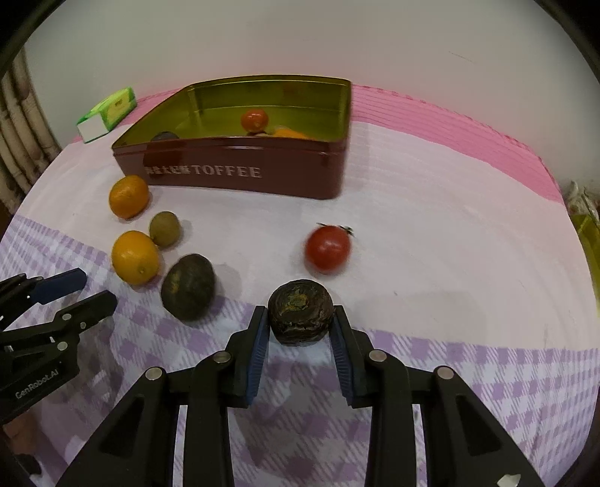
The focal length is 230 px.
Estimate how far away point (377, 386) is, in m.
0.07
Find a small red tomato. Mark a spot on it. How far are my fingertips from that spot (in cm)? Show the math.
Where the fingertips would meet: at (301, 319), depth ≈ 12.9 cm
Small red tomato: at (328, 245), depth ≈ 12.3 cm
Ahead = object depth - fingertip depth = 12.3 - 12.9 = -0.6 cm
Right of the fingertips ≈ 1.4 cm
Down from the fingertips ≈ -4.2 cm
Straight-line distance = √(ahead² + right² + down²) = √((-0.6)² + 1.4² + (-4.2)²) = 4.5 cm
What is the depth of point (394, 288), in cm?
13.2
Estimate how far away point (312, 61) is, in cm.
29.6
